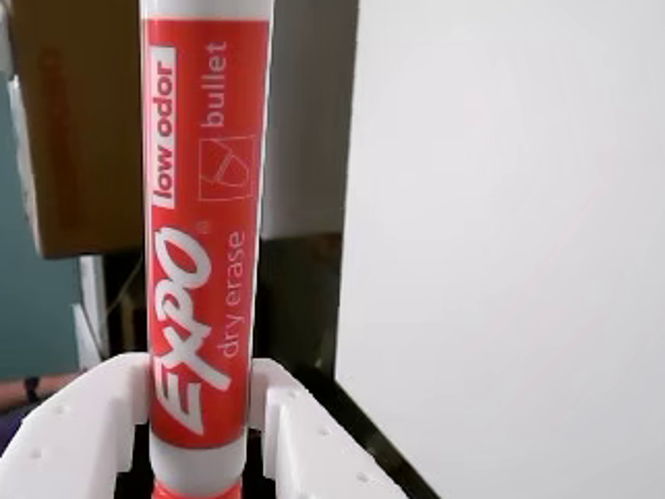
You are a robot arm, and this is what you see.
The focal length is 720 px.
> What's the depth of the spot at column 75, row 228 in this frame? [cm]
77 centimetres
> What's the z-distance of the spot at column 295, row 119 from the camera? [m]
0.83 metres
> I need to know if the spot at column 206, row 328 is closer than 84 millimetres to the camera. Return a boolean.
false
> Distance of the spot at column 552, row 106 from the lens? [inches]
14 inches
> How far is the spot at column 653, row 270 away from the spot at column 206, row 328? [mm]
246 millimetres
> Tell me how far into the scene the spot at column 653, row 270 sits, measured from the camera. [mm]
325 millimetres
